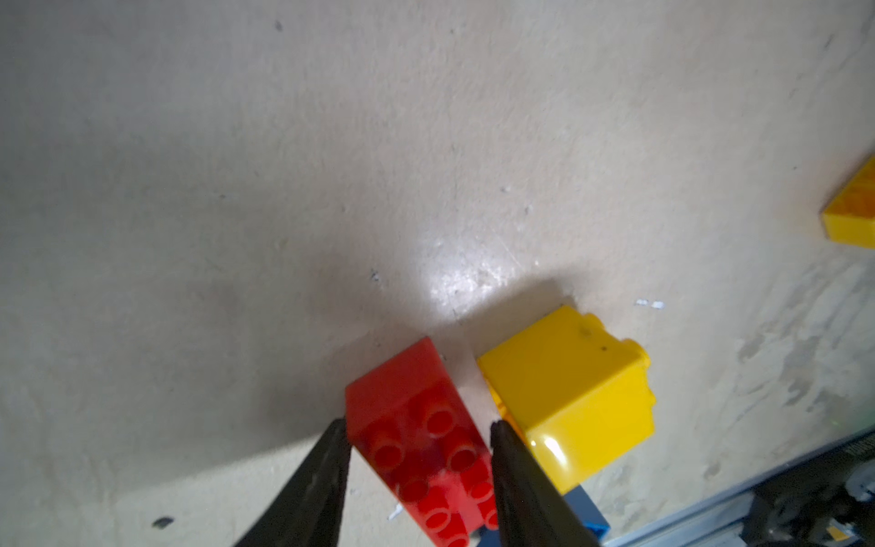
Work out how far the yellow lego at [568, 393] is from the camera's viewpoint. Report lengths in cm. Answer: That's 8.6 centimetres.
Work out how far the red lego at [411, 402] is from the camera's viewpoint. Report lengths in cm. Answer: That's 8.3 centimetres.
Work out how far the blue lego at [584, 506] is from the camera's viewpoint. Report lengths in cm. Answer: That's 12.5 centimetres.
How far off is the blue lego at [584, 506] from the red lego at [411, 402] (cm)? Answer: The distance is about 9.9 centimetres.
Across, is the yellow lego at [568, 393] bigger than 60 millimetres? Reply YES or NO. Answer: NO.
